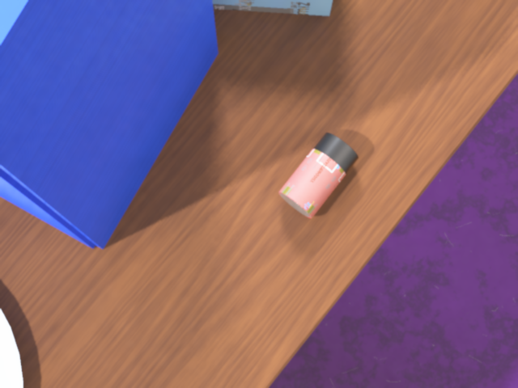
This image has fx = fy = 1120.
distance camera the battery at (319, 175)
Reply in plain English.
The depth is 34.1 inches.

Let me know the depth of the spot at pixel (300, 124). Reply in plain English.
I'd say 35.7 inches.

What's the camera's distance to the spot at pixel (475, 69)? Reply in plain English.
Around 36.0 inches.

